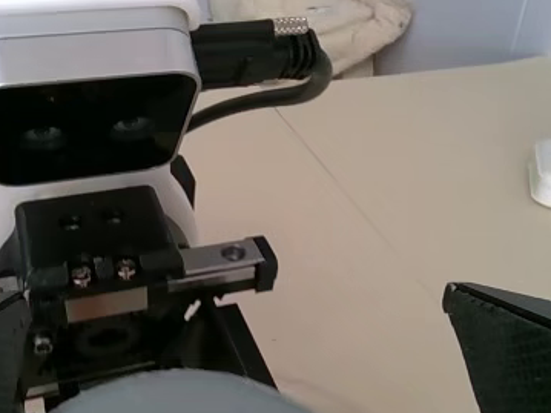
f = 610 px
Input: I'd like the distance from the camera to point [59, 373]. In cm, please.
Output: approximately 13.6 centimeters
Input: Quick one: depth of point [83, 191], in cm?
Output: approximately 14.1 centimeters
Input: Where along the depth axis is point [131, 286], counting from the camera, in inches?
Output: approximately 5.0 inches
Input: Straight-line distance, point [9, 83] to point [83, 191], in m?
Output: approximately 0.046 meters
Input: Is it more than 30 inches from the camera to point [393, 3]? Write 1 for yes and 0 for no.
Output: 1
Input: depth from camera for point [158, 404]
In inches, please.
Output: approximately 3.1 inches
